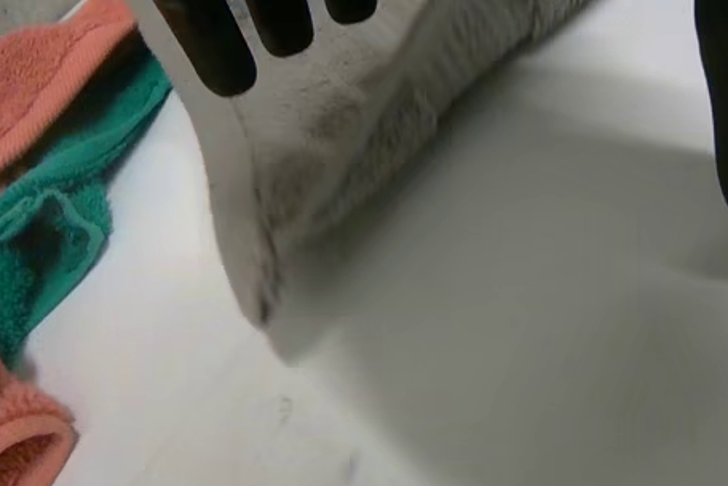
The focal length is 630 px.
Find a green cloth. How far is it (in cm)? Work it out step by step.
Location: (42, 235)
Endpoints: (32, 169), (109, 232)
Apparent size = √((109 − 32)² + (232 − 169)²) = 99 px
Physical size ≈ 3.7 cm
Depth = focal length × physical size / apparent size = 630 × 3.7 / 99 = 23.5 cm
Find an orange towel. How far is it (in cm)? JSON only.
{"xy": [7, 88], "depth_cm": 26.4}
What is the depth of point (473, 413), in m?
0.124
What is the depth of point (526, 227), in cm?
14.4
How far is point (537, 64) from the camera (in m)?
0.171
